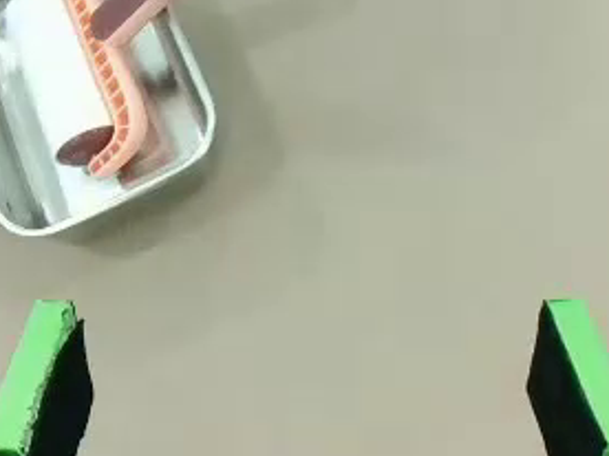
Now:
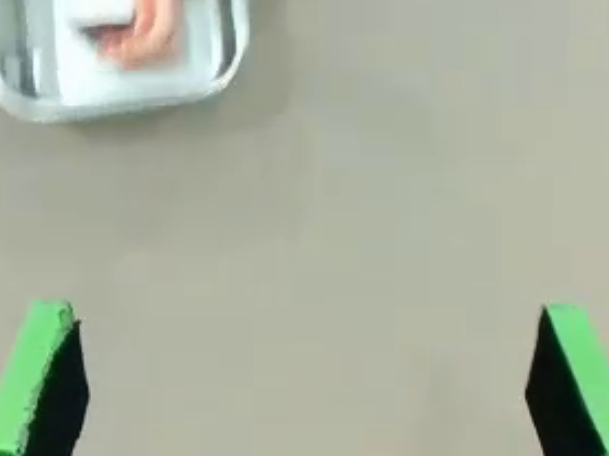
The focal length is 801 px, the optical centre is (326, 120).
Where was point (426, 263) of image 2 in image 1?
[461, 260]
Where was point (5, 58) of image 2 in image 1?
[6, 195]
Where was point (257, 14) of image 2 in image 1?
[223, 86]
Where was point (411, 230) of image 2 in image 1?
[435, 234]
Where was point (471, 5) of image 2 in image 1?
[418, 13]
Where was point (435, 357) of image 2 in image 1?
[503, 348]
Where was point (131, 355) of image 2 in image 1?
[206, 440]
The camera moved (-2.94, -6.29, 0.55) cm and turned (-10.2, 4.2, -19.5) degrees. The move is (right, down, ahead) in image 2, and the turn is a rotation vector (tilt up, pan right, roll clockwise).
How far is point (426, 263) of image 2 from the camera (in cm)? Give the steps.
Match in image 1: (461, 260)
Lens distortion: small
Without the rotation = (461, 260) rotated by (10.2, -4.2, 19.5) degrees = (371, 144)
Disparity in y = 144 - 263 = -119 px
Pixels from centre = 144 - 120 = 24 px
Depth = (focal length · move down - pixels from centre · move ahead) / disparity = (801 · (-6.29) - 24 · 0.55) / (-119) = (-5038.29 - 13.2) / (-119) = -5051.49 / (-119) = 42.4 cm
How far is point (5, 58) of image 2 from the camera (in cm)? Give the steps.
Match in image 1: (6, 195)
Lens distortion: too large to triangulate
Depth by eye ≈ 38.4 cm
